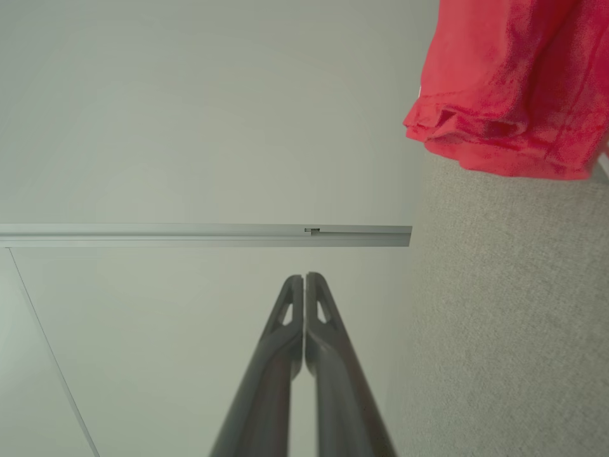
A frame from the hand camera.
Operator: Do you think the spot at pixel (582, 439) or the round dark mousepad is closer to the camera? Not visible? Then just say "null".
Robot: null
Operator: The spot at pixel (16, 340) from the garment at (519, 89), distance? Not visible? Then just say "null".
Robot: 47 inches.
